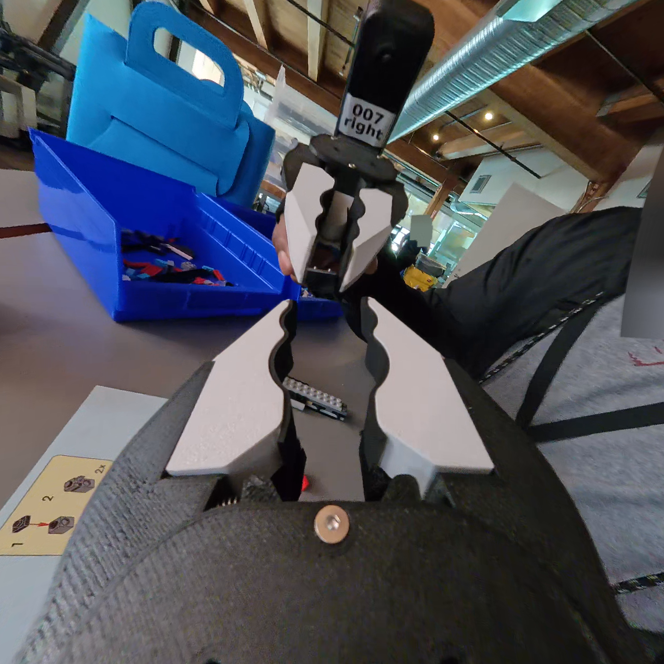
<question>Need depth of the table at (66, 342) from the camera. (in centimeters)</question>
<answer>23.6 cm</answer>
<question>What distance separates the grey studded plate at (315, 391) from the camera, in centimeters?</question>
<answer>31.4 cm</answer>
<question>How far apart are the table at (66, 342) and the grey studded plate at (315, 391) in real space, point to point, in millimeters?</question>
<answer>225 mm</answer>
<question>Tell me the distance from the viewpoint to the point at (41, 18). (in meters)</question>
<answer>3.538 m</answer>
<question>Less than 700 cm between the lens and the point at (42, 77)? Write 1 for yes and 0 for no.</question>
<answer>1</answer>
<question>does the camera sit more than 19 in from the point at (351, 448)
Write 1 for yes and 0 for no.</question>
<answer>0</answer>
